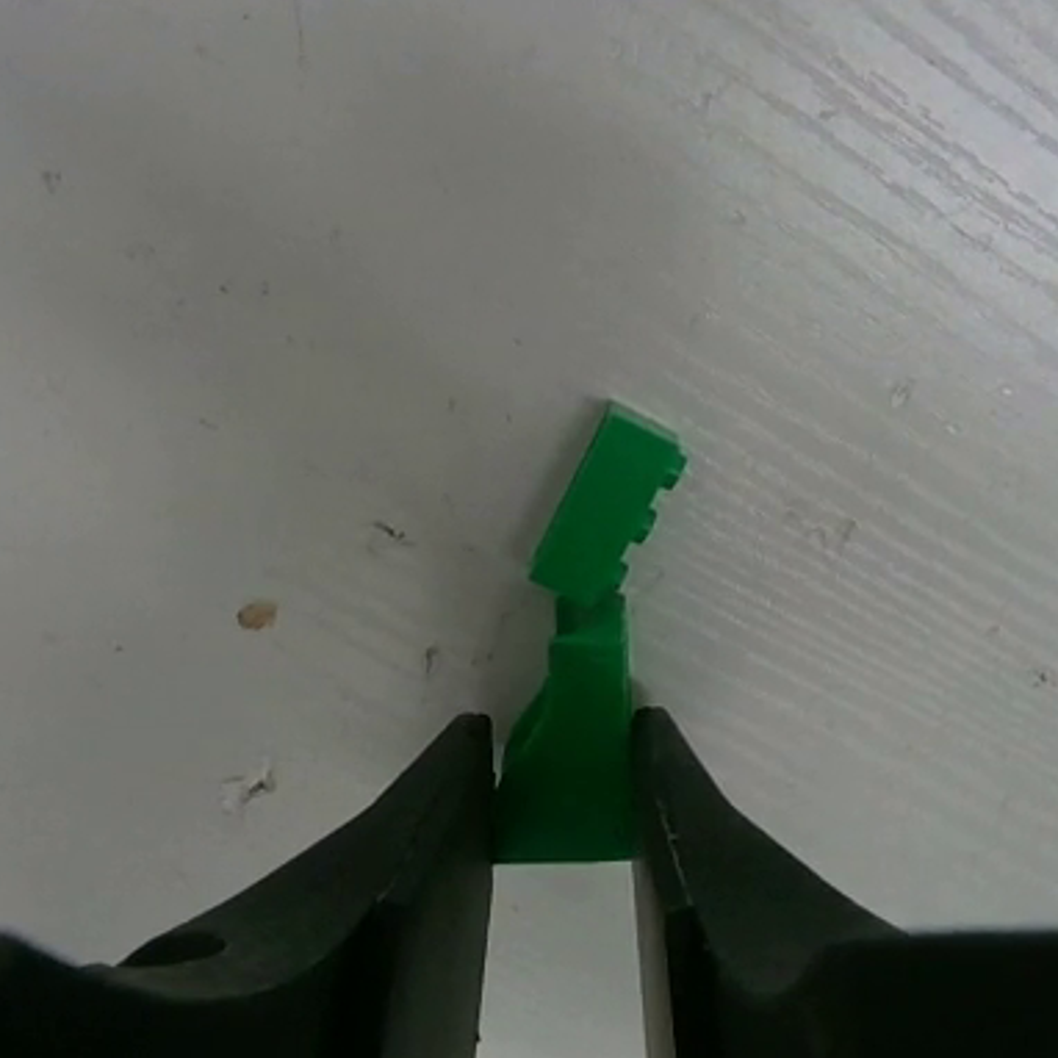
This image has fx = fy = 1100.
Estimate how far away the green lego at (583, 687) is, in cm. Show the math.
Actual span ≈ 5.8 cm
Edges: (562, 858), (618, 405)
Apparent span = √((618 − 562)² + (858 − 405)²) = 456 px
Depth = focal length × actual span / apparent span = 1100 × 5.8 / 456 = 14.0 cm
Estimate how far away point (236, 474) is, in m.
0.14
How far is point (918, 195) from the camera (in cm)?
12.7
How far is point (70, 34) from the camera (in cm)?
12.3
